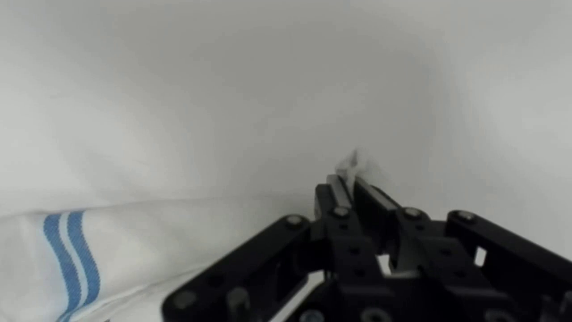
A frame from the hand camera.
Find the cloth and give the pixel.
(148, 243)
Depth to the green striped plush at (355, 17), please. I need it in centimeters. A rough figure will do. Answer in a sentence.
The camera can't see the green striped plush from here.
